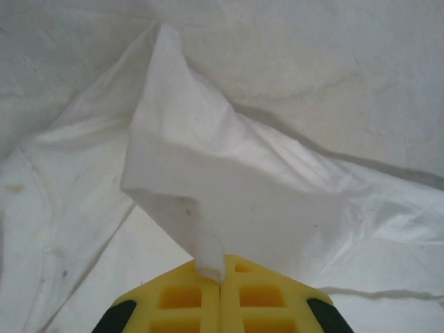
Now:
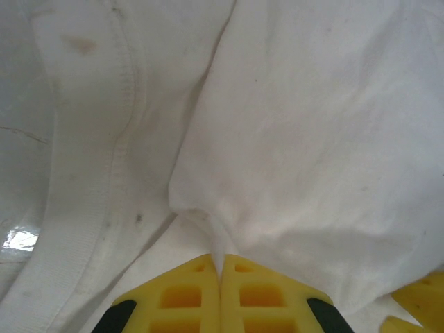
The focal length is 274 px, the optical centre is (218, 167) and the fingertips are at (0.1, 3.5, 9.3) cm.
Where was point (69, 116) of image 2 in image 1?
[12, 221]
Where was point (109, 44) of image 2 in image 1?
[31, 185]
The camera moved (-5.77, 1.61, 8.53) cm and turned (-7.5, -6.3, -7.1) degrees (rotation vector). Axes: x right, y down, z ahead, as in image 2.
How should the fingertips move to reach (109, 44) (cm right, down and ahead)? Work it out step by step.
In image 1: (31, 185)
Lens distortion: small
With the camera's turn undone = (31, 185) rotated by (7.5, 6.3, 7.1) degrees = (73, 129)
Disparity in y = 129 − 44 = 85 px
Pixels from centre = 129 − 167 = -38 px
Depth = (focal length × move down − pixels from centre × move ahead) / disparity = (274 × 1.61 − (-38) × 8.53) / 85 = (441.14 − (-324.14)) / 85 = 765.28 / 85 = 9.0 cm
Right of the camera = (x − centre x) × depth / focal length = (109 − 218) × 9.0 / 274 = -3.6 cm
Down from the camera = (y − centre y) × depth / focal length = (44 − 167) × 9.0 / 274 = -4.0 cm
From the fingertips = (right, down, depth) − fingertips = (-3.6, -4.0, 9.0) − (0.1, 3.5, 9.3) = (-3.7, -7.5, -0.3) cm
Between the fingers? no
